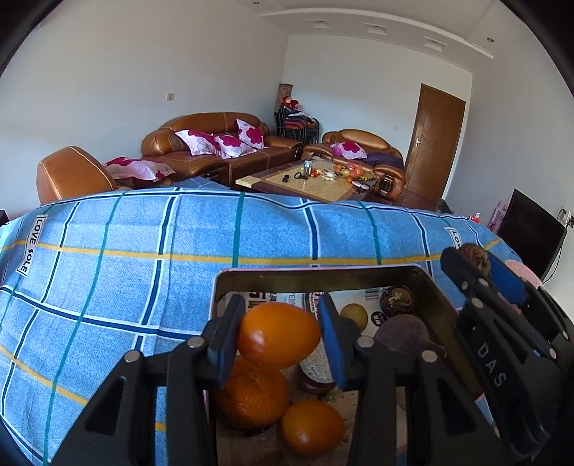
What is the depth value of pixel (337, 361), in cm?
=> Around 7.4 centimeters.
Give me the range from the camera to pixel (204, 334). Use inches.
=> Approximately 3.3 inches.
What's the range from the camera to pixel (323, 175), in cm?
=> 168.8 centimeters or so.
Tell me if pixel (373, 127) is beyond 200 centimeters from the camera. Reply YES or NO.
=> YES
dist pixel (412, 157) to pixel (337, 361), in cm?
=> Roughly 425.7 centimeters in a straight line.
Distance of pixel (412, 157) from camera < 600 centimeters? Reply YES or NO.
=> YES
